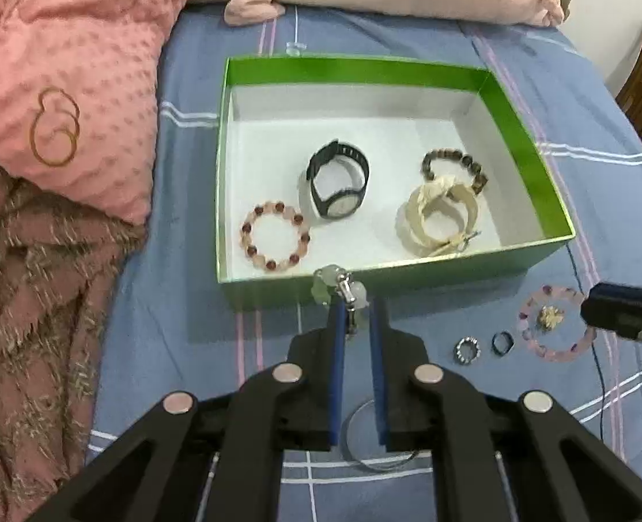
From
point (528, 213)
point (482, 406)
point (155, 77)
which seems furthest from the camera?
point (155, 77)

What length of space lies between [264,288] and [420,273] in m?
0.108

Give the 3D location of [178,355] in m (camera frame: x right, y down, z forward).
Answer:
(-0.110, 0.074, 0.251)

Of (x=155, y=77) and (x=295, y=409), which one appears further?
(x=155, y=77)

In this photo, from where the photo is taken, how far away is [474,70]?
309mm

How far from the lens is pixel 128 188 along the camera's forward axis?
251mm

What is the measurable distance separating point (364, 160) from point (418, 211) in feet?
0.228

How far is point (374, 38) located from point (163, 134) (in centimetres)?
31.1

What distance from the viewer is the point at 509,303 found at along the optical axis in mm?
292

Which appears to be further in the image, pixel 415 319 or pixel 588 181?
pixel 588 181

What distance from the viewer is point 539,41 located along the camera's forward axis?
0.497 metres

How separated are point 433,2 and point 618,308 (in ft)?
1.623

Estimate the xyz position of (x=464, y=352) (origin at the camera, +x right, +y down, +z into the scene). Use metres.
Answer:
(0.118, 0.079, 0.273)

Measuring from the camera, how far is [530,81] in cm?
42.9

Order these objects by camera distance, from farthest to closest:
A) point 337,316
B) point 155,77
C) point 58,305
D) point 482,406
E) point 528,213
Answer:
1. point 155,77
2. point 528,213
3. point 58,305
4. point 337,316
5. point 482,406

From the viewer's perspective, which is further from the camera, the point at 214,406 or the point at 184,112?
the point at 184,112

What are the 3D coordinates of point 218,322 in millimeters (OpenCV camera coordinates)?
(-79, 49, 264)

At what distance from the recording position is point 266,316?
270mm

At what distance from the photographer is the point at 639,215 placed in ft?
1.168

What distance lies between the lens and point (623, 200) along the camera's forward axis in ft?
1.188

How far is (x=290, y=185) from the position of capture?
12.33 inches

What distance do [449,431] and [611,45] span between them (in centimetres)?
129.6

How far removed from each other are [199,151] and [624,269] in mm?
505
